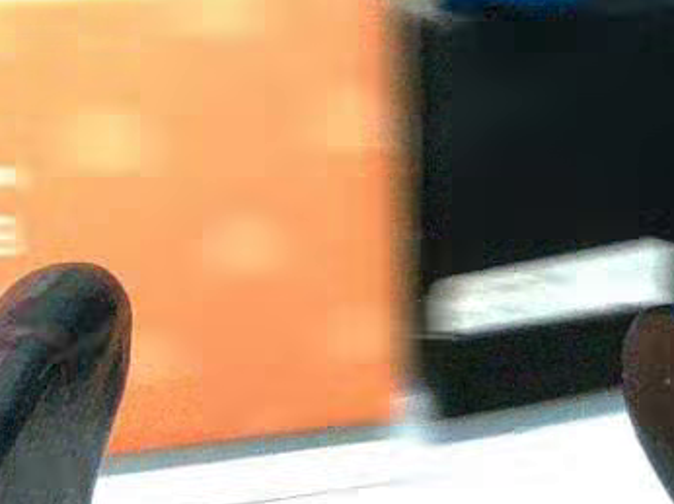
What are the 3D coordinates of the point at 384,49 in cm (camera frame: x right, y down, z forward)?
(1.1, -4.8, 18.8)

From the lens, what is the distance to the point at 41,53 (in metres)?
0.175

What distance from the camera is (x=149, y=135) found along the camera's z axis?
7.35 inches

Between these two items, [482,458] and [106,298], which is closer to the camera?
[106,298]

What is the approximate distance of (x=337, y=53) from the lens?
0.613ft

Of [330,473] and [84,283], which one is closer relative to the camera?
[84,283]

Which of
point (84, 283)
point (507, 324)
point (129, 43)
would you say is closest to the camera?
point (84, 283)

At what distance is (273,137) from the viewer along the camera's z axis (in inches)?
7.58

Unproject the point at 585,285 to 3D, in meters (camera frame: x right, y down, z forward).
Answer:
(0.070, 0.010, 0.224)

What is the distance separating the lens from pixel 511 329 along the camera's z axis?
0.228 meters

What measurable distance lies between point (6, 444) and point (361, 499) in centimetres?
19.9

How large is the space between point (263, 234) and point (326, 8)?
2.28 inches

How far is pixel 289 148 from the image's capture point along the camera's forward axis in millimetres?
195

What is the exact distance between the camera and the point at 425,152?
19.9cm

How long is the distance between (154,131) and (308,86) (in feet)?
0.124

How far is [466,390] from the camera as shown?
235 mm

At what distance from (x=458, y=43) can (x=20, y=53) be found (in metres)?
0.099

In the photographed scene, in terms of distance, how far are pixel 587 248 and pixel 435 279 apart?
0.043 meters

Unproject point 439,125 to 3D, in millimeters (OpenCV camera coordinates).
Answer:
(25, -31, 196)

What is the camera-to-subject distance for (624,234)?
217 mm

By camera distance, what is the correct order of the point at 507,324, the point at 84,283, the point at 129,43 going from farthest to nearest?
the point at 507,324, the point at 129,43, the point at 84,283

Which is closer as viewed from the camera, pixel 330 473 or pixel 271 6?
pixel 271 6

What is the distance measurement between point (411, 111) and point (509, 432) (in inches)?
4.33
